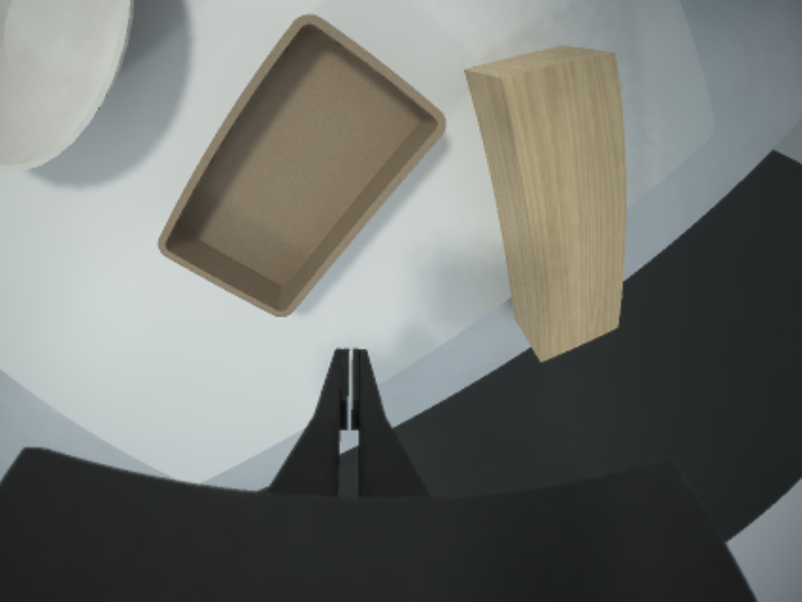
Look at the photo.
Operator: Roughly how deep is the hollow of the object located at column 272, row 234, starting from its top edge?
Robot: 22 millimetres
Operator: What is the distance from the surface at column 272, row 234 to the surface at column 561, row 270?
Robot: 140 millimetres
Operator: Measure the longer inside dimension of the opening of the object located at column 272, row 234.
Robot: 111 millimetres
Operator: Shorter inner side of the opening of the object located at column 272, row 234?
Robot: 64 millimetres
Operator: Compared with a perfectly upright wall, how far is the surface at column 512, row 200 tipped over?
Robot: 0 deg
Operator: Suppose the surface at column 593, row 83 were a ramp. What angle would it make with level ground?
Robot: 0 deg
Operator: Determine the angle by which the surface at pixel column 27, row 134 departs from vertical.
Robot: 33 deg
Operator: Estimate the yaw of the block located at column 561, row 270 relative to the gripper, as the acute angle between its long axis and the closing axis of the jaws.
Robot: 68 deg
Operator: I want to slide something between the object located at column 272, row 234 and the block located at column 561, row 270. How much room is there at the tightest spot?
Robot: 21 millimetres
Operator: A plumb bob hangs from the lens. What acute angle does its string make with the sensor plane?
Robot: 52 deg
